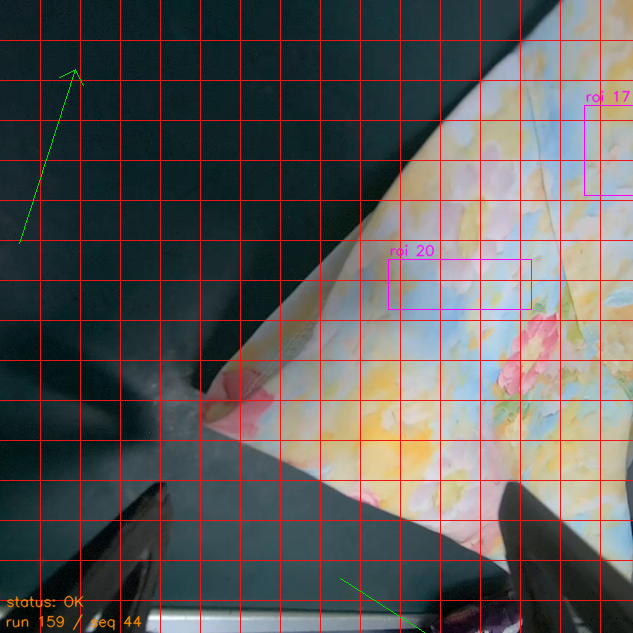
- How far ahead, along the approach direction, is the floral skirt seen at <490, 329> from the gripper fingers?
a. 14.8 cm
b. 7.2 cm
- b
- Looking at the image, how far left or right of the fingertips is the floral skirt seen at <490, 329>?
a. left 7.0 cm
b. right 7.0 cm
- b
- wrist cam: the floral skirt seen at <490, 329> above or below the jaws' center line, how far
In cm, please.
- Up 1.0 cm.
